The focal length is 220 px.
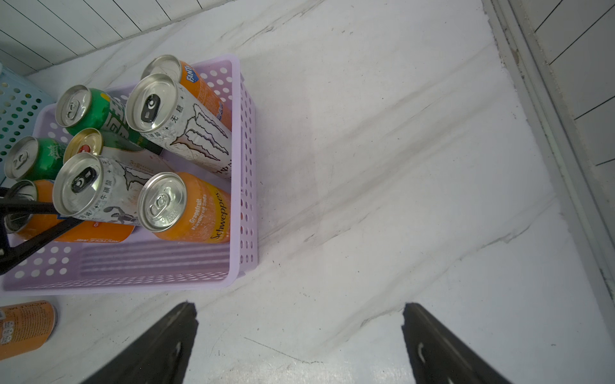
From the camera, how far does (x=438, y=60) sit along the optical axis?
0.293 m

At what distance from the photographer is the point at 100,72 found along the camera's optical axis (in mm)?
462

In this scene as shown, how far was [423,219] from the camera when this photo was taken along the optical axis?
25.3 centimetres

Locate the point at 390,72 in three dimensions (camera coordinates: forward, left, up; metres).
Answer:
(0.304, -0.129, 0.158)

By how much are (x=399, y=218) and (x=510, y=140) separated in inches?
6.06

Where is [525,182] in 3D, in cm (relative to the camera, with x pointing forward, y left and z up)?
(23.9, -25.2, 1.0)

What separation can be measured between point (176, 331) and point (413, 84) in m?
0.347

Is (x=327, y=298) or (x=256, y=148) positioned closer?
(x=327, y=298)

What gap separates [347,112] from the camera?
304mm

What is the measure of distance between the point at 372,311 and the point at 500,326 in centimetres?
12.3

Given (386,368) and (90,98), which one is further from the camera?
(90,98)

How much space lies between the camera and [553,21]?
279 mm

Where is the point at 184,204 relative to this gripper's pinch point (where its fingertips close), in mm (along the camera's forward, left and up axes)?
(101, 105, 41)

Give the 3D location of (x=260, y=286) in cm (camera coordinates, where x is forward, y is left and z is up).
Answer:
(27.7, 5.1, -11.3)

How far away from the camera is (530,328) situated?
211 millimetres

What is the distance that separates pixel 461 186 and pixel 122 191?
0.360m

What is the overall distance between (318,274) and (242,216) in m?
0.115

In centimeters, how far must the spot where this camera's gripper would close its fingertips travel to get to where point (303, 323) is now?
18.7

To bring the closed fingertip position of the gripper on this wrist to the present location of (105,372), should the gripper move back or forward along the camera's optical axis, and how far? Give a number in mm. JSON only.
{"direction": "back", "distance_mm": 34}

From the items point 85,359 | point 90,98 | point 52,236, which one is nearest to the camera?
point 52,236

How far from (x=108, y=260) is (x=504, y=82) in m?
0.607

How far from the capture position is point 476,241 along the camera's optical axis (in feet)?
0.776

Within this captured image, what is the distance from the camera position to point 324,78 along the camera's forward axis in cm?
32.5

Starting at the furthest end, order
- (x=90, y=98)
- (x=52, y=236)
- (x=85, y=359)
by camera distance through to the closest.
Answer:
(x=85, y=359) > (x=90, y=98) > (x=52, y=236)

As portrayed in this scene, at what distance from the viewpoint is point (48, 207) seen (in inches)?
8.26

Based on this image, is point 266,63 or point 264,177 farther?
point 266,63

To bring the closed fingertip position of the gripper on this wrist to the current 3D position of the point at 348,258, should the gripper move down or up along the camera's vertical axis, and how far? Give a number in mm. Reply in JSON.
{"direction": "down", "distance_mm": 24}
